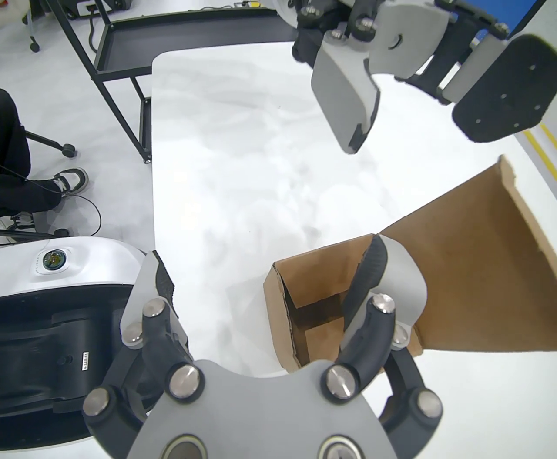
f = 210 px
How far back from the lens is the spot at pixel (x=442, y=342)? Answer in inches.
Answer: I'd estimate 4.5 inches.
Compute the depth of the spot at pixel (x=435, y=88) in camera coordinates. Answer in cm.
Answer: Estimated at 12.2 centimetres.
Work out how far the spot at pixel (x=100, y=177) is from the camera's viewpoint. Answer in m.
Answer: Looks like 0.890 metres.
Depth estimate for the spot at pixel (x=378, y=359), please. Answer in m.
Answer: Maybe 0.063 metres.
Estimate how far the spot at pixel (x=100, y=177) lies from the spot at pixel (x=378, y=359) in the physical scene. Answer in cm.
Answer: About 115.5 centimetres apart.
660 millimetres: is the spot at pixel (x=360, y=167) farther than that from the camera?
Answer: No
